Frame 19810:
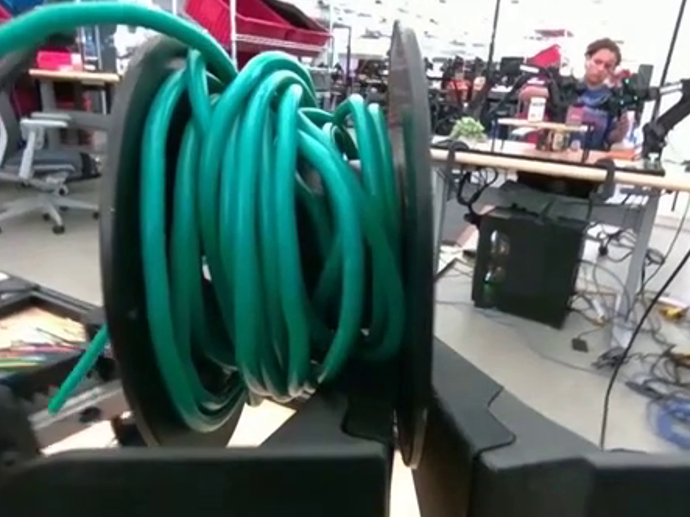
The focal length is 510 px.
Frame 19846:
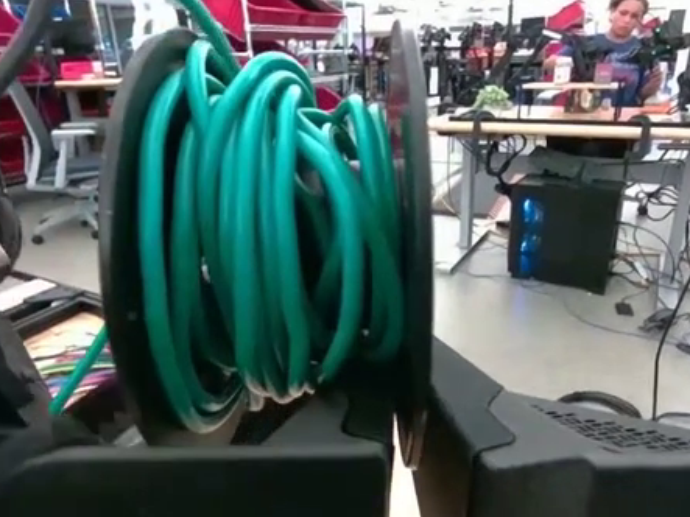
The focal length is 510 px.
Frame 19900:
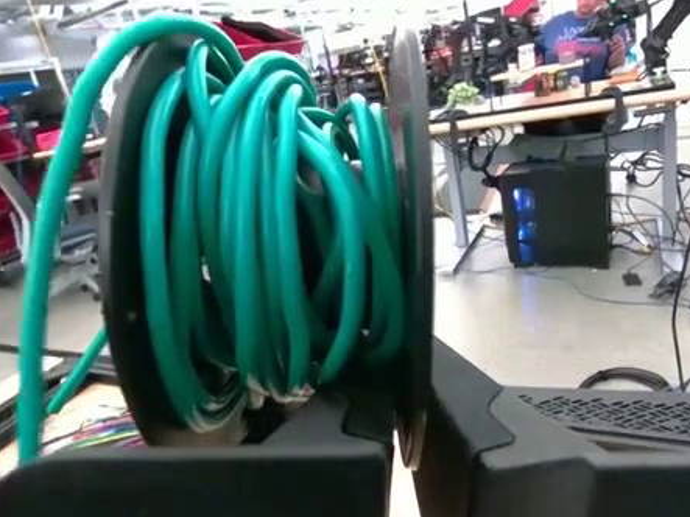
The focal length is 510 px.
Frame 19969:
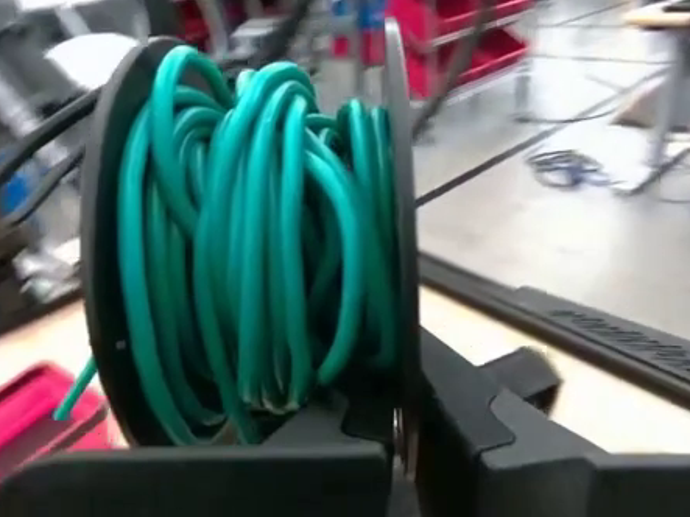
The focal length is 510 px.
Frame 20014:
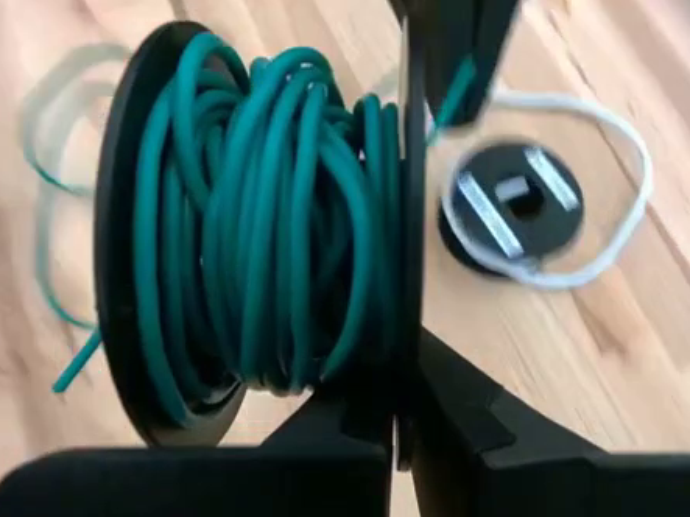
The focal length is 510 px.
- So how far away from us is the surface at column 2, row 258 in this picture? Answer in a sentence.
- The range from the camera to the surface at column 2, row 258 is 0.25 m.
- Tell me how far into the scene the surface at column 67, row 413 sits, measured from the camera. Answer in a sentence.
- From the viewpoint of this photo, the surface at column 67, row 413 is 0.23 m away.
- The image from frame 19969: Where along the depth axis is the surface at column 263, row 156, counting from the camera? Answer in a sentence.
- Along the camera's viewing axis, the surface at column 263, row 156 is 0.08 m out.
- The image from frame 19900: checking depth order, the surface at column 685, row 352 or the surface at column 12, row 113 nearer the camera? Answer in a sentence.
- The surface at column 685, row 352 and the surface at column 12, row 113 differ in depth, and the closer of them is the surface at column 685, row 352.
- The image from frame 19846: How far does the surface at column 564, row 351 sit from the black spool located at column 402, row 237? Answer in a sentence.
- The Euclidean distance from the black spool located at column 402, row 237 to the surface at column 564, row 351 measures 2.03 m.
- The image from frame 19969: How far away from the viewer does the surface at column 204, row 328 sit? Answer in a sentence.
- From the look of it, the surface at column 204, row 328 is 0.08 m from the camera.
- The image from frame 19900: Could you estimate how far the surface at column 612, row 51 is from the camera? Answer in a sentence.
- Along the camera's viewing axis, the surface at column 612, row 51 is 2.21 m out.
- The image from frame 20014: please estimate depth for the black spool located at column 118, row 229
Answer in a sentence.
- The black spool located at column 118, row 229 lies at roughly 0.08 m from the camera.
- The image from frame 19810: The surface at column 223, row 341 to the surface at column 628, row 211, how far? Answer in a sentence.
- The actual distance between the surface at column 223, row 341 and the surface at column 628, row 211 is close to 2.57 m.
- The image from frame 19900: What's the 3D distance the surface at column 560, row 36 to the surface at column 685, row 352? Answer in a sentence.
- The distance from the surface at column 560, row 36 to the surface at column 685, row 352 is 1.50 m.
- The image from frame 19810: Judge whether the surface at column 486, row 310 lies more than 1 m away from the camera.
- Yes
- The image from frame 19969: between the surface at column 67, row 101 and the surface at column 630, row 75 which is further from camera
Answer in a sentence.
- Of the surface at column 67, row 101 and the surface at column 630, row 75, the one farther from the camera is the surface at column 630, row 75.
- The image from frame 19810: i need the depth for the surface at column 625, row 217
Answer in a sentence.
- The surface at column 625, row 217 has a depth from the camera of 2.30 m.
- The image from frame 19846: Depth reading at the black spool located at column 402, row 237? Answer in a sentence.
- Measured from the camera, the black spool located at column 402, row 237 is 0.08 m away.
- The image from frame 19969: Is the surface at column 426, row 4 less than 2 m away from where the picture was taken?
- No
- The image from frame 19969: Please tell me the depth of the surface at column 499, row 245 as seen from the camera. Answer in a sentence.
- The distance from the camera to the surface at column 499, row 245 is 2.05 m.
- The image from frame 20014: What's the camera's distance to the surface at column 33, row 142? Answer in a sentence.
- In camera coordinates, the surface at column 33, row 142 has a depth of 0.28 m.
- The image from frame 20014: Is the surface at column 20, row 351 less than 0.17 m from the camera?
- No
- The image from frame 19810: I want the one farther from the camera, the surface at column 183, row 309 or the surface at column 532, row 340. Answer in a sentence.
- Between the surface at column 183, row 309 and the surface at column 532, row 340, the one lying at greater depth is the surface at column 532, row 340.
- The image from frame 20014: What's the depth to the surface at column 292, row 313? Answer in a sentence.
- The surface at column 292, row 313 is at a depth of 0.08 m.
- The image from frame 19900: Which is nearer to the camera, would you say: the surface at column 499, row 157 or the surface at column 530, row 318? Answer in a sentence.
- Of the surface at column 499, row 157 and the surface at column 530, row 318, the lower depth value goes to the surface at column 530, row 318.
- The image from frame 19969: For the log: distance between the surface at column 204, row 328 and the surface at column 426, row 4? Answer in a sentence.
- Measured point to point, the surface at column 204, row 328 and the surface at column 426, row 4 are 3.10 m apart.
